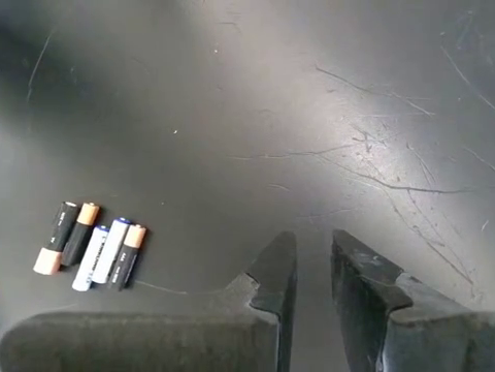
Per the wrist feed, pointing the jaws at the black copper-tipped battery located at (73, 249) needs a move down.
The forward offset of the thin dark battery located at (48, 261) from the gripper's fingertips along the approach axis is 3.8 inches.
To reach the thin dark battery located at (48, 261), the hand has to go left.
In the gripper's forward direction, the gap from the tips to the black copper-tipped battery located at (73, 249) measures 4.0 inches.
To line up with the black copper-tipped battery located at (73, 249), the gripper must shift left.
